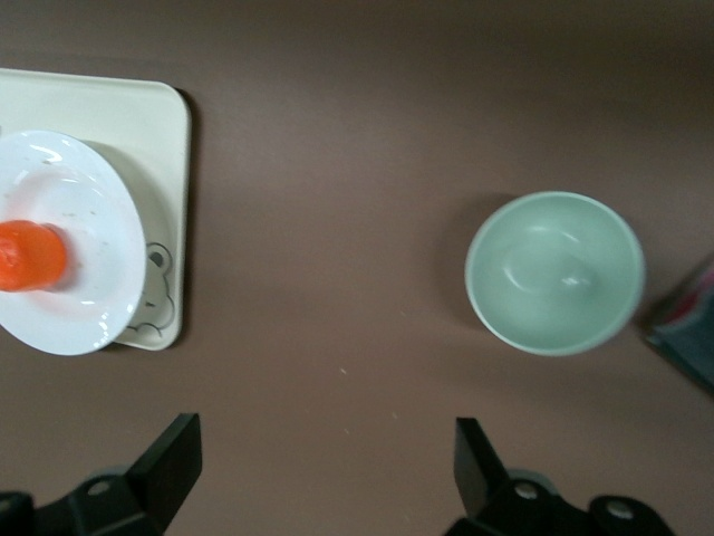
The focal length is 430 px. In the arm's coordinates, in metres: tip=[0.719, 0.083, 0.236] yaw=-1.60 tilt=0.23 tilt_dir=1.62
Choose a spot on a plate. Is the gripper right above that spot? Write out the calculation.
Plate: at (89, 279)
Going straight down, the gripper lands at: (406, 299)
Error right in the picture: about -0.344 m
Error up in the picture: about 0.012 m
Picture right, in the arm's axes = (cos(yaw), sin(yaw)) = (cos(-1.60), sin(-1.60)) = (-0.029, -1.000)
Picture up, in the arm's axes = (-sin(yaw), cos(yaw)) = (1.000, -0.029)
Move = error right * picture right + error up * picture up = -0.344 * (-0.029, -1.000) + 0.012 * (1.000, -0.029) = (0.022, 0.344) m
Target = tip + move = (0.719, 0.083) + (0.022, 0.344) = (0.741, 0.427) m
Length of the move = sqrt(0.022^2 + 0.344^2) = 0.345 m
Lined up (within 0.02 m)? 0.345 >= 0.02, so no
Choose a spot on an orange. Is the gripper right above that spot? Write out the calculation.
Orange: at (28, 255)
Going straight down, the gripper lands at: (406, 299)
Error right in the picture: about -0.363 m
Error up in the picture: about 0.043 m
Picture right, in the arm's axes = (cos(yaw), sin(yaw)) = (cos(-1.60), sin(-1.60)) = (-0.029, -1.000)
Picture up, in the arm's axes = (-sin(yaw), cos(yaw)) = (1.000, -0.029)
Move = error right * picture right + error up * picture up = -0.363 * (-0.029, -1.000) + 0.043 * (1.000, -0.029) = (0.054, 0.362) m
Target = tip + move = (0.719, 0.083) + (0.054, 0.362) = (0.773, 0.445) m
Length of the move = sqrt(0.054^2 + 0.362^2) = 0.366 m
Lined up (within 0.02 m)? 0.366 >= 0.02, so no
